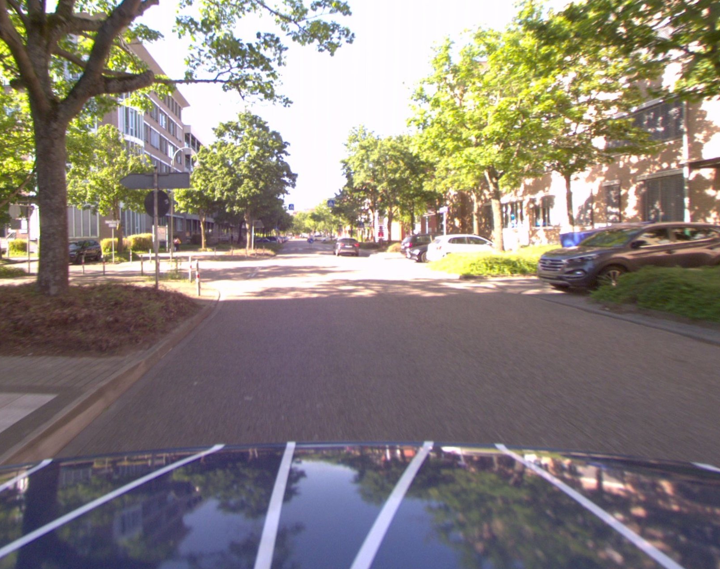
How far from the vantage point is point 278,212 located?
52.2 m

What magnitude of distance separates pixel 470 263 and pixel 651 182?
44.4 ft

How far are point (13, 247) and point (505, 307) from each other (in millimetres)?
40981

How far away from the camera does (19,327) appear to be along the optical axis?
4971 mm

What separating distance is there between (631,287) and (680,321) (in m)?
1.50

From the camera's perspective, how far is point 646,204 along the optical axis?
23.7 m

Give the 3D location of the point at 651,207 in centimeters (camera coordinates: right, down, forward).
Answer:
(1442, -409, 2328)

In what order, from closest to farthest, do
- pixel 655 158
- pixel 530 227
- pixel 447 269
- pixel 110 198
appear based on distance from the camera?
pixel 447 269 < pixel 655 158 < pixel 110 198 < pixel 530 227

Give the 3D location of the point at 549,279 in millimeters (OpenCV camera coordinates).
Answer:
(4513, -187, 11111)

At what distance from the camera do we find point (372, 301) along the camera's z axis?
10486 millimetres

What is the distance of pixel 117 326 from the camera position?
5.64 m

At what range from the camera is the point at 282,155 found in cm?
3411

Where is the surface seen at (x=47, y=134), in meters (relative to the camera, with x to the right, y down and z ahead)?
(-4.78, -2.26, 5.29)

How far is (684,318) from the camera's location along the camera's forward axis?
25.8 feet

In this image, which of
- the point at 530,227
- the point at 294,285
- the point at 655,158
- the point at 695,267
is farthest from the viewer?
the point at 530,227

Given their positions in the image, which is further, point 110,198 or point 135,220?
point 135,220

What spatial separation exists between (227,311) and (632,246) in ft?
31.1

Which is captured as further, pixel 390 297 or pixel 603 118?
pixel 603 118

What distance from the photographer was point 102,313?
6082 millimetres

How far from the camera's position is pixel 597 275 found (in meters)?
10.3

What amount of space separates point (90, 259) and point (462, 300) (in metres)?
27.9

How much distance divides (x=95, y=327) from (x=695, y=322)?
30.8ft

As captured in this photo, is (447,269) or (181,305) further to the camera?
(447,269)
